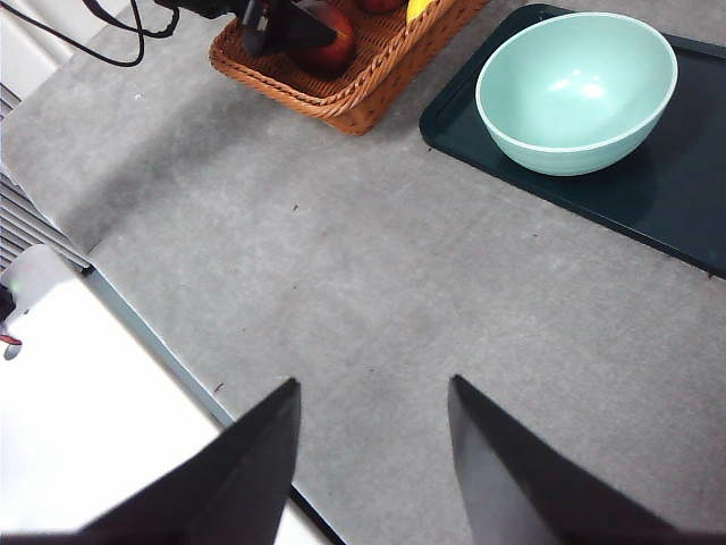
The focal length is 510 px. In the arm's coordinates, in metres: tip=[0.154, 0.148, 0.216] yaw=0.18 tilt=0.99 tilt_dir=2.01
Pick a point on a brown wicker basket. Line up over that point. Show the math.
Brown wicker basket: pixel (394, 50)
Where the gripper would land: (499, 511)
Offset right in the picture: about -0.029 m
Offset up in the picture: about 0.314 m
Picture right, in the arm's axes = (cos(yaw), sin(yaw)) = (cos(0.18), sin(0.18)) = (0.984, 0.179)
Picture up, in the arm's axes = (-sin(yaw), cos(yaw)) = (-0.179, 0.984)
Move = offset right * picture right + offset up * picture up = -0.029 * (0.984, 0.179) + 0.314 * (-0.179, 0.984) = (-0.085, 0.304) m
New position = tip + move = (0.154, 0.148) + (-0.085, 0.304) = (0.069, 0.452) m
Distance to move = sqrt((-0.085)^2 + 0.304^2) = 0.316 m
Lined up already (within 0.02 m)? 0.316 >= 0.02, so no
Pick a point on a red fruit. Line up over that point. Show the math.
Red fruit: pixel (326, 61)
Where the gripper would land: (499, 511)
Offset right in the picture: about -0.099 m
Offset up in the picture: about 0.364 m
Picture right, in the arm's axes = (cos(yaw), sin(yaw)) = (cos(0.18), sin(0.18)) = (0.984, 0.179)
Picture up, in the arm's axes = (-sin(yaw), cos(yaw)) = (-0.179, 0.984)
Move = offset right * picture right + offset up * picture up = -0.099 * (0.984, 0.179) + 0.364 * (-0.179, 0.984) = (-0.163, 0.340) m
New position = tip + move = (0.154, 0.148) + (-0.163, 0.340) = (-0.009, 0.488) m
Distance to move = sqrt((-0.163)^2 + 0.340^2) = 0.377 m
Lined up already (within 0.02 m)? 0.377 >= 0.02, so no
